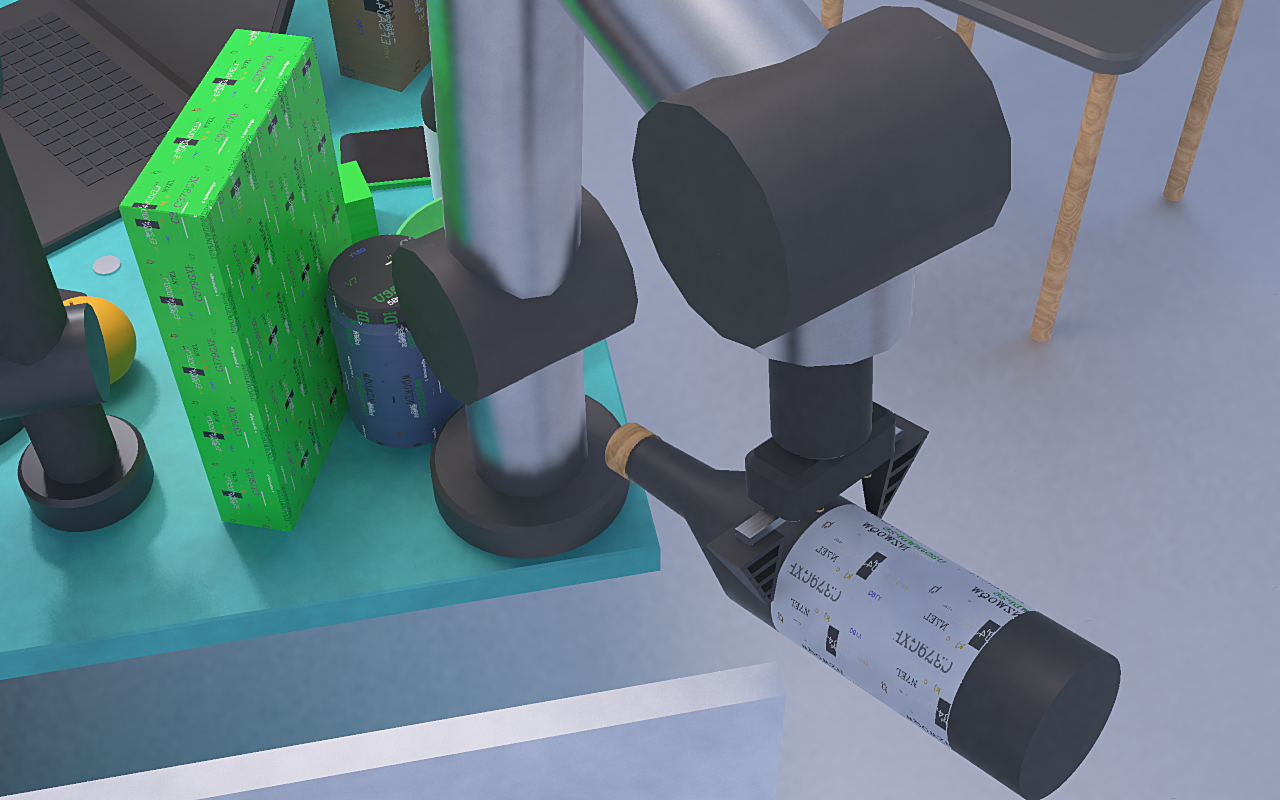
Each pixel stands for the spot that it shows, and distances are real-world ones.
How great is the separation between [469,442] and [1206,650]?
1.041m

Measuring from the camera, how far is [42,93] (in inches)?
57.07

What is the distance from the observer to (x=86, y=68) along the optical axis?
4.836ft

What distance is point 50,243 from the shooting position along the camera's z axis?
51.56 inches

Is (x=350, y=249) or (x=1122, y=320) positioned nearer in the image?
(x=350, y=249)

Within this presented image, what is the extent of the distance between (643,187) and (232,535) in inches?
21.96

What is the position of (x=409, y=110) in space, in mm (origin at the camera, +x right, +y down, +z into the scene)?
(-212, -266, 1447)

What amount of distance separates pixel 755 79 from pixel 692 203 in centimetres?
5.7

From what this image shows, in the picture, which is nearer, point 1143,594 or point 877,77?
point 877,77

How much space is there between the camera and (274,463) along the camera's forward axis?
1059mm

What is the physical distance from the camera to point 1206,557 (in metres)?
1.871

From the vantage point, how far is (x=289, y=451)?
108.4cm

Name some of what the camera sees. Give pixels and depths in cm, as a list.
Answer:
- bottle (904, 624): 72.6 cm
- jar (382, 350): 108.3 cm

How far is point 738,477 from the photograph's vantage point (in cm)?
82.2

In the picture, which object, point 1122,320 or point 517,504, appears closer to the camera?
point 517,504

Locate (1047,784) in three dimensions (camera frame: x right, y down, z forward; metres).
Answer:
(0.186, 0.175, 0.717)

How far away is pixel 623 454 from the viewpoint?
874 mm

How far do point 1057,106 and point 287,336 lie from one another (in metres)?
1.731
